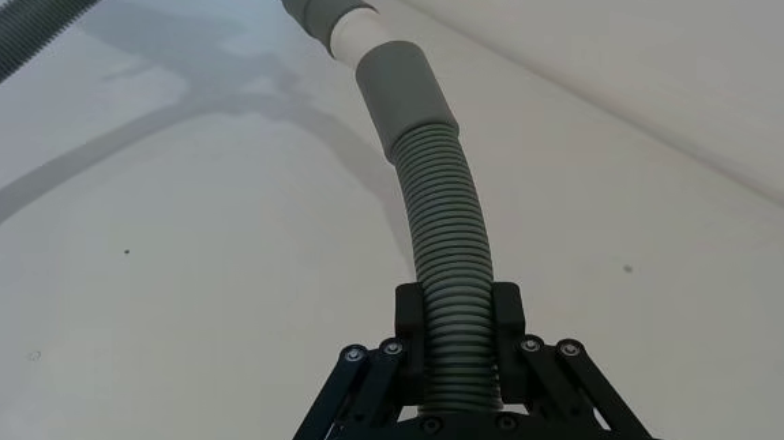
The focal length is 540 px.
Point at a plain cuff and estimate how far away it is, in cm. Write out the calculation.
Location: (401, 97)
Endpoints: (369, 112), (436, 81)
Apparent span = sqrt((436 - 369)^2 + (112 - 81)^2) = 74 px
Actual span ≈ 2.7 cm
Depth = focal length * actual span / apparent span = 540 * 2.7 / 74 = 19.7 cm
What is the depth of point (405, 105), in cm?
18.7
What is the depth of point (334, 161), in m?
0.386
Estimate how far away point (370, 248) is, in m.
0.329
